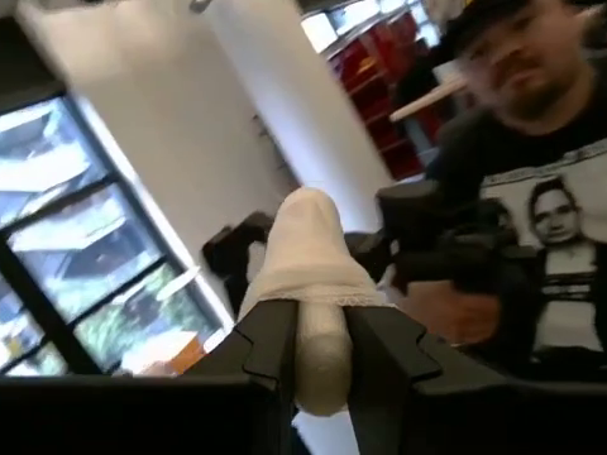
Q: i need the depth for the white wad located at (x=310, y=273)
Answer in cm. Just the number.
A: 10
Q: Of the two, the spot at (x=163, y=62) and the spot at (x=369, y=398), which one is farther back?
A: spot at (x=163, y=62)
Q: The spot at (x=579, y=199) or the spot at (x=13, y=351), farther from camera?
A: spot at (x=13, y=351)
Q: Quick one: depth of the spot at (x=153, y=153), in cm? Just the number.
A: 333
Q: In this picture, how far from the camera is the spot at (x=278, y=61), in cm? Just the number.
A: 332
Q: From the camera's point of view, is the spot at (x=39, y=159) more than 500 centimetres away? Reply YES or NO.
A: NO
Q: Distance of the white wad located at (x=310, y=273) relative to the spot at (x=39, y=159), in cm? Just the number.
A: 360
